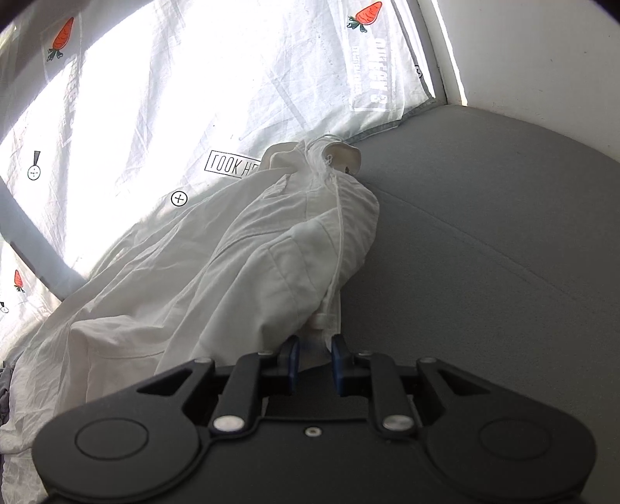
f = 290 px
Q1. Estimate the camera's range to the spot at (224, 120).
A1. 0.386m or so.

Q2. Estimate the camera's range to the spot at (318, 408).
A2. 0.174m or so.

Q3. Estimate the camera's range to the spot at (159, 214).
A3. 0.436m or so.

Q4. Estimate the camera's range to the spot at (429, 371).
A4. 0.079m or so.

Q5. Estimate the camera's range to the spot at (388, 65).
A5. 0.377m or so.

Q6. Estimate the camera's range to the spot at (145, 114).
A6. 0.328m or so.

